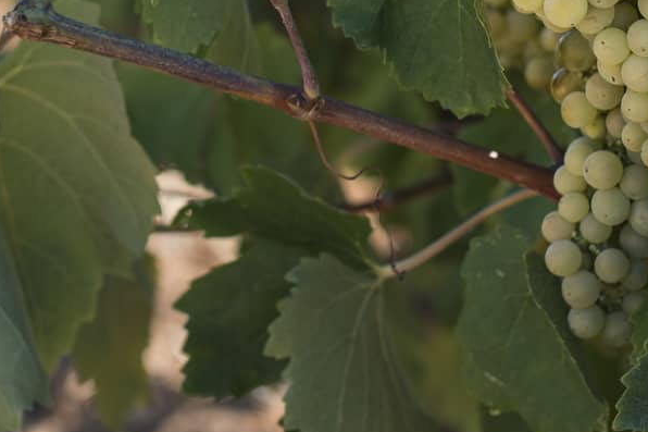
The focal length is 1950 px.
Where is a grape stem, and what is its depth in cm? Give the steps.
Pixel: (258, 88)
Edges: (13, 10), (556, 193)
Size in pixels = sqrt((556 - 13)**2 + (193 - 10)**2) = 573 px
Actual size ~ 18.1 cm
Depth = focal length * actual size / size in pixels = 1950 * 18.1 / 573 = 61.6 cm
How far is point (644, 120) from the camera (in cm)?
58.4
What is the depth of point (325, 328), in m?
0.687
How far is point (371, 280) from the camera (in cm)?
70.1
